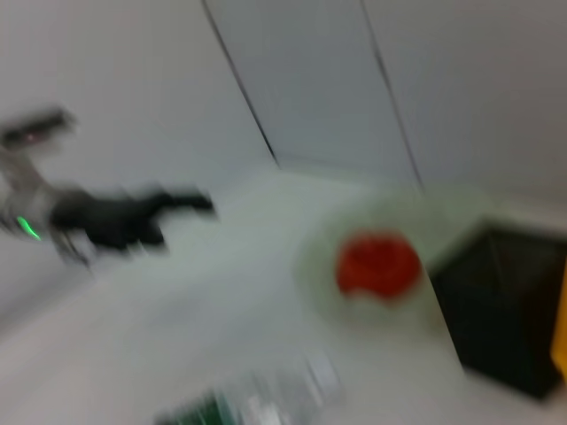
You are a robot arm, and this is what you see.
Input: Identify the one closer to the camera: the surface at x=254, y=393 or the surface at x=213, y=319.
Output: the surface at x=254, y=393
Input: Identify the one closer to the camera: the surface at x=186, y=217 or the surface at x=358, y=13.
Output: the surface at x=358, y=13
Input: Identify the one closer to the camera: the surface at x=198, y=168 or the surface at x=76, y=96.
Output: the surface at x=76, y=96
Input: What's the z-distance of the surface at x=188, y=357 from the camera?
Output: 0.584 meters
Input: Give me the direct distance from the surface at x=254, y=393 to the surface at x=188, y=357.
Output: 0.118 meters
